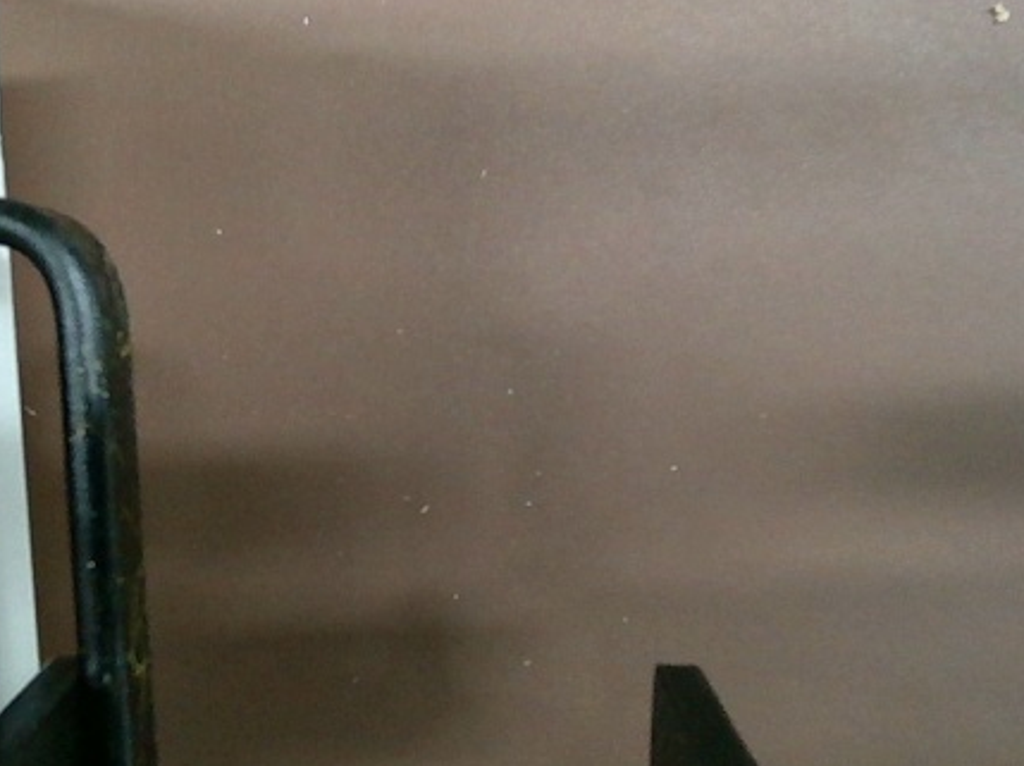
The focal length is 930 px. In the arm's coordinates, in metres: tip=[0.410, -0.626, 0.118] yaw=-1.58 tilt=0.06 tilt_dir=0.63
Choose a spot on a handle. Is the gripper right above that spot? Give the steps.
Handle: pixel (91, 476)
Spot straight below the gripper: (421, 547)
Error right in the picture: about -0.038 m
Error up in the picture: about 0.049 m
Picture right, in the arm's axes = (cos(yaw), sin(yaw)) = (cos(-1.58), sin(-1.58)) = (-0.009, -1.000)
Picture up, in the arm's axes = (-sin(yaw), cos(yaw)) = (1.000, -0.009)
Move = error right * picture right + error up * picture up = -0.038 * (-0.009, -1.000) + 0.049 * (1.000, -0.009) = (0.049, 0.038) m
Goal = tip + move = (0.410, -0.626) + (0.049, 0.038) = (0.459, -0.588) m
Distance to move = sqrt(0.049^2 + 0.038^2) = 0.062 m
Lined up (within 0.02 m)? 0.062 >= 0.02, so no
